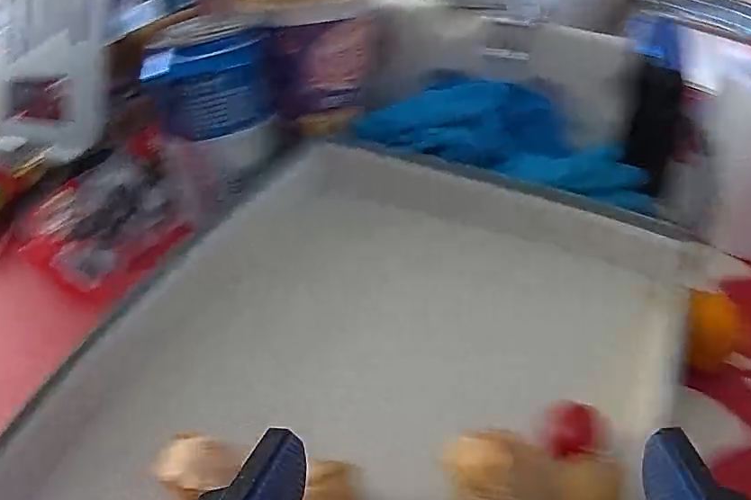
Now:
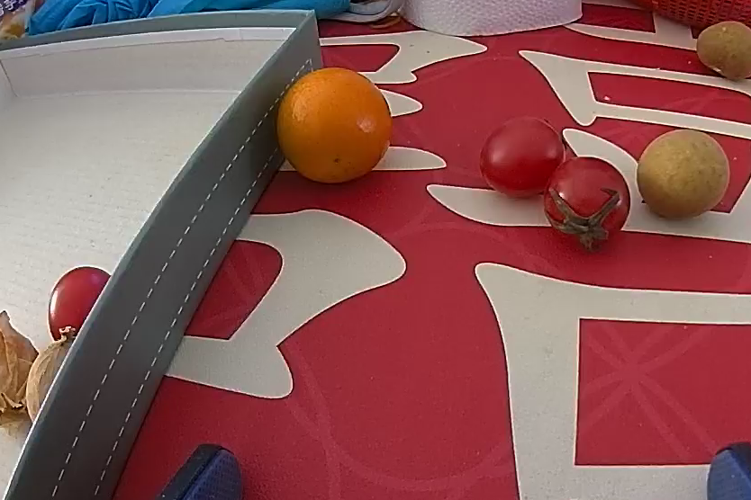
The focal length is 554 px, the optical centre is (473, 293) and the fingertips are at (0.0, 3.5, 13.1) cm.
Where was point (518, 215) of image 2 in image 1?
out of view
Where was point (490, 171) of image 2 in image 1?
out of view
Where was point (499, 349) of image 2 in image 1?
out of view
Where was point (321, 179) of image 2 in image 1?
[700, 369]
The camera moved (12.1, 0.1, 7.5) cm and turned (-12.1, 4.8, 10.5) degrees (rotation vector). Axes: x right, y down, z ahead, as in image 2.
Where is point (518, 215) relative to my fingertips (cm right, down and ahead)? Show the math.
Match in image 1: out of view, so can't triangulate
Depth by eye ~ 15.7 cm
Right of the camera = (x - centre x) * depth / focal length = (518 - 473) * 15.7 / 554 = 1.3 cm
Down from the camera = (y - centre y) * depth / focal length = (215 - 293) * 15.7 / 554 = -2.2 cm
Offset = (right, down, depth) - fingertips = (1.3, -2.2, 15.7) - (0.0, 3.5, 13.1) = (1.3, -5.7, 2.6) cm
Between the fingers? no
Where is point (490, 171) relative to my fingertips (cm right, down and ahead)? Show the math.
Match in image 1: out of view, so can't triangulate
Depth by eye ~ 15.2 cm
Right of the camera = (x - centre x) * depth / focal length = (490 - 473) * 15.2 / 554 = 0.5 cm
Down from the camera = (y - centre y) * depth / focal length = (171 - 293) * 15.2 / 554 = -3.3 cm
Offset = (right, down, depth) - fingertips = (0.5, -3.3, 15.2) - (0.0, 3.5, 13.1) = (0.5, -6.8, 2.1) cm
Between the fingers? no
